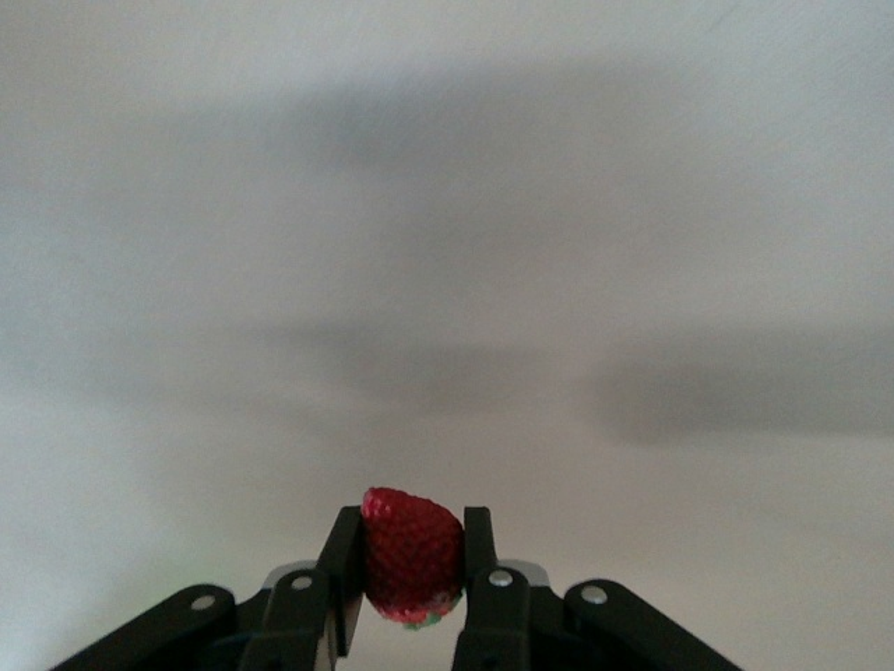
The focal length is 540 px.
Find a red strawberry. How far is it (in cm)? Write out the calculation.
Position in the image: (414, 537)
Opposite edges: (412, 496), (412, 626)
Span in pixels = 626 − 496 = 130 px
Physical span ≈ 3.3 cm
Depth = focal length × physical span ÷ span in pixels = 540 × 3.3 ÷ 130 = 13.7 cm
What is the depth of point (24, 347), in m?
0.337
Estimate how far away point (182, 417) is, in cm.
32.0
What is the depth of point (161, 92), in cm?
22.8
